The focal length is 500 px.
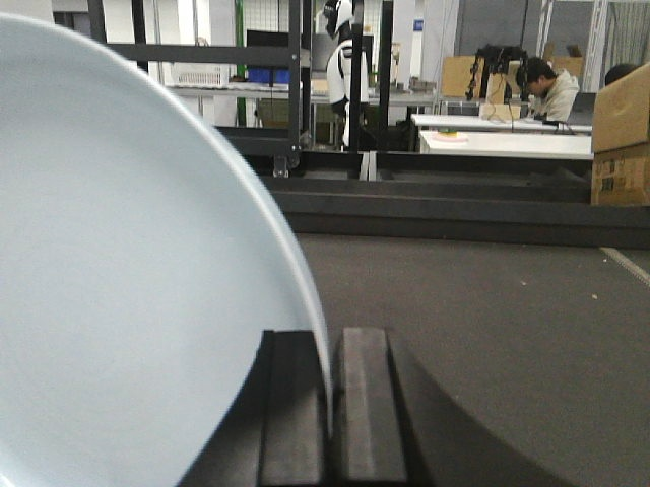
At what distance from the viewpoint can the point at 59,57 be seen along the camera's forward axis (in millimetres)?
128

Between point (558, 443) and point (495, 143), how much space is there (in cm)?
189.8

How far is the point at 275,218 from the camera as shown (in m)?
0.112

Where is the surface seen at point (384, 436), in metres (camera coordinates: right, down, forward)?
(0.009, 0.032, 0.077)

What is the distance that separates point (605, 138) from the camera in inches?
42.28

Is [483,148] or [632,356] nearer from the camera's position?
[632,356]

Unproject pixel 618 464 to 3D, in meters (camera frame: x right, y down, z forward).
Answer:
(0.260, 0.211, 0.448)

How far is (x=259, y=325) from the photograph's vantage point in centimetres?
13.9

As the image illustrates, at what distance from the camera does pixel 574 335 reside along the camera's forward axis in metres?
0.657

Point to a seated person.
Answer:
[548,92]

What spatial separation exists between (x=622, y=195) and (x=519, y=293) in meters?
0.415

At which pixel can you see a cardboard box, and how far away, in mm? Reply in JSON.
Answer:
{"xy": [622, 131], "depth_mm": 1004}

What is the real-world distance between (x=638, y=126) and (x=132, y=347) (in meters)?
1.042

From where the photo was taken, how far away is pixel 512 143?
7.278 ft

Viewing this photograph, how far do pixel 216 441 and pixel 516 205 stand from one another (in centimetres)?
95.2

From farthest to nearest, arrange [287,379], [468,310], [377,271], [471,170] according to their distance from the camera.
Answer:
[471,170] > [377,271] > [468,310] > [287,379]

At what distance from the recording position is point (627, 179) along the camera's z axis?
0.994 m

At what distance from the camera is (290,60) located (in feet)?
4.943

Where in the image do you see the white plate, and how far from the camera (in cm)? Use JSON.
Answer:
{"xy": [133, 284], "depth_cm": 14.7}

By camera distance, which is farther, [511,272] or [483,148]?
[483,148]
